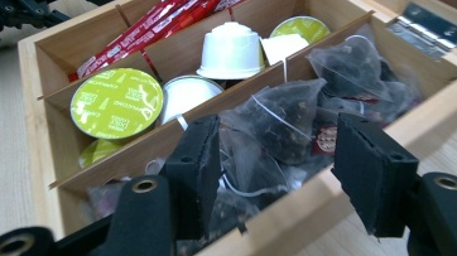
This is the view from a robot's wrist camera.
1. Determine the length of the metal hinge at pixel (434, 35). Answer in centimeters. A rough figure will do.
I'd guess 4 centimeters.
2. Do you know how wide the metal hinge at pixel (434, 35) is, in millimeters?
21 millimeters
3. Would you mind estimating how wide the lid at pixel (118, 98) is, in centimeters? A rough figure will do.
5 centimeters or so.
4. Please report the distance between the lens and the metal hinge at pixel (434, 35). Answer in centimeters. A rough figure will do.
The depth is 16 centimeters.
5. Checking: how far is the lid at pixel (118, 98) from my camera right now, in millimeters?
Estimated at 169 millimeters.
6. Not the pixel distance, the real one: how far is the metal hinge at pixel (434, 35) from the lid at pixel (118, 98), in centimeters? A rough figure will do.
~19 centimeters
